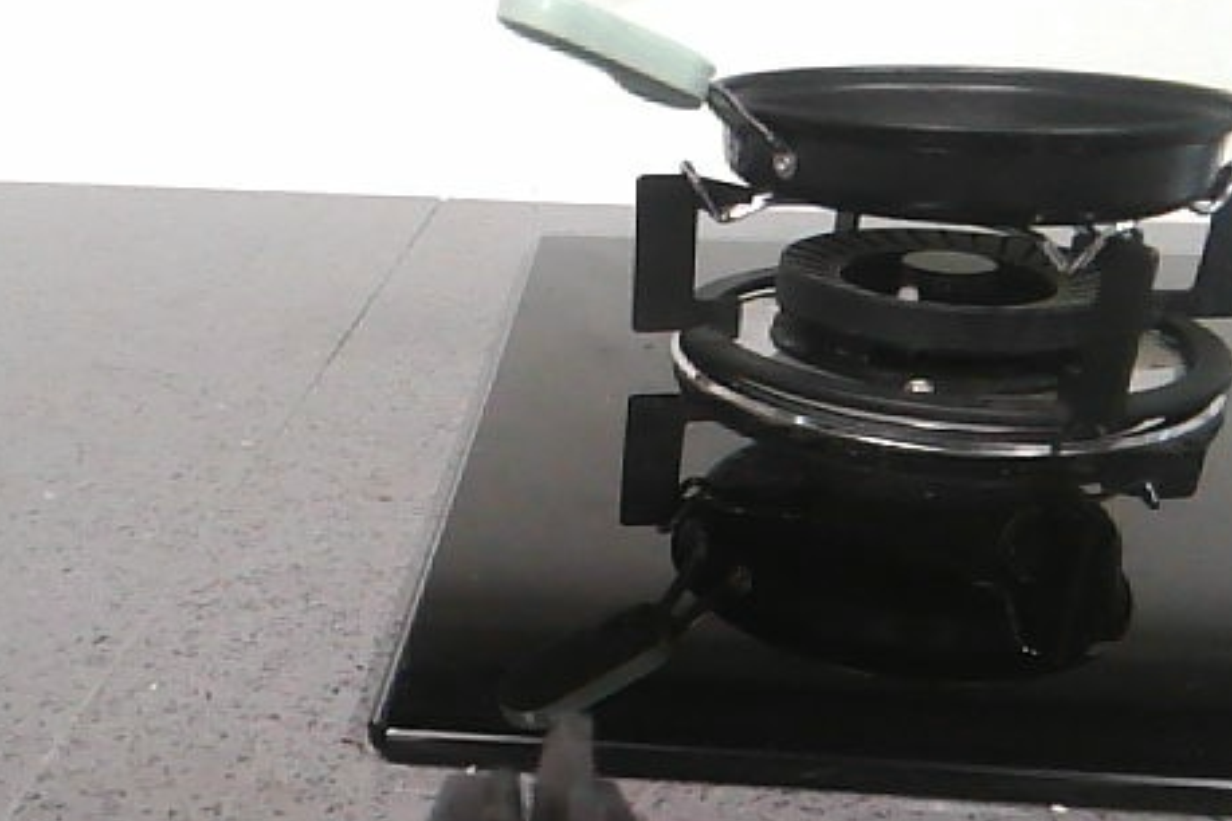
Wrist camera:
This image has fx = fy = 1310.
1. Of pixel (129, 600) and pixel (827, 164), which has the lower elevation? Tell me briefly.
Pixel (129, 600) is lower.
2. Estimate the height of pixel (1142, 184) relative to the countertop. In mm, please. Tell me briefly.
Its height is 77 millimeters.
